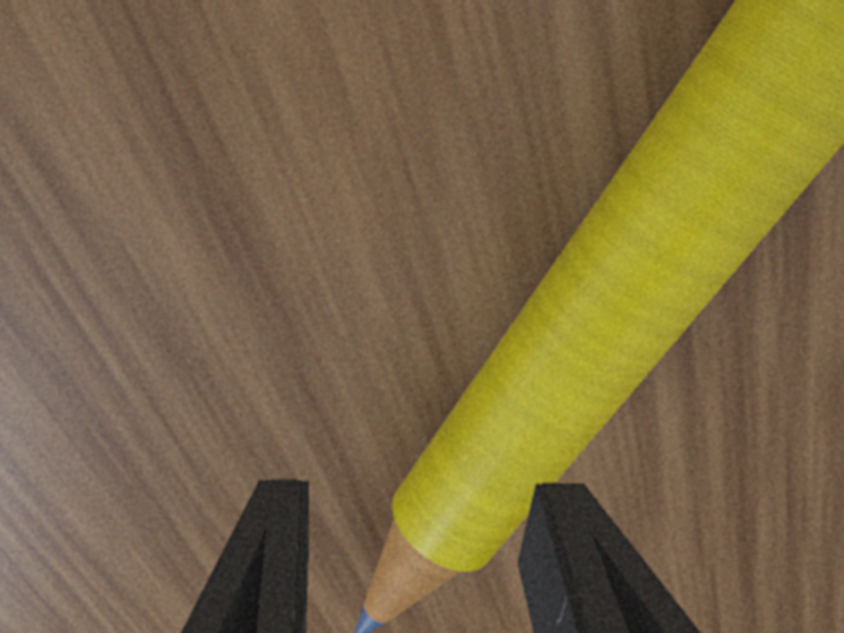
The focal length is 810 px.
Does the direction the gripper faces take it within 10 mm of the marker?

No

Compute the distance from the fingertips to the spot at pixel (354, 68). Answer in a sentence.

The Euclidean distance from the gripper fingertips to the spot at pixel (354, 68) is 54 mm.

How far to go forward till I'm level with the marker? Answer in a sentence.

The along-axis distance from the fingertips to the marker works out to 24 mm.

